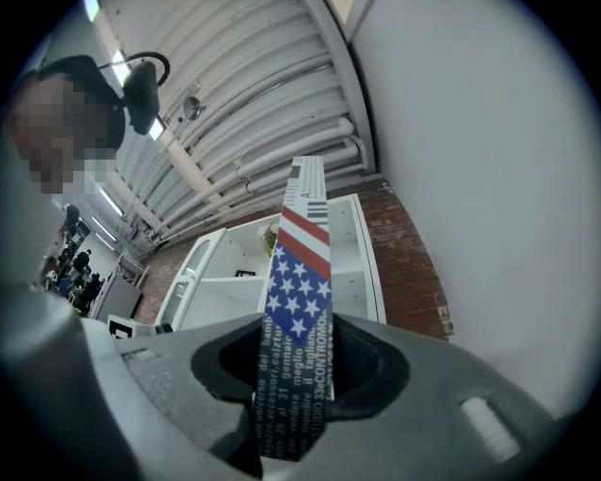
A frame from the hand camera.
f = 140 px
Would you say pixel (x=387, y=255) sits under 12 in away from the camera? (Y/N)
N.
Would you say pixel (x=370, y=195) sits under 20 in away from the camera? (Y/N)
N.
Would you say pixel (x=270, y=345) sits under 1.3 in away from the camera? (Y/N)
N.
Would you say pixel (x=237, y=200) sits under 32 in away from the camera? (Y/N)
N.
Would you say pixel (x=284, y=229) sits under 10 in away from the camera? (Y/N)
Y.
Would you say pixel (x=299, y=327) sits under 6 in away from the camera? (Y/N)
Y.
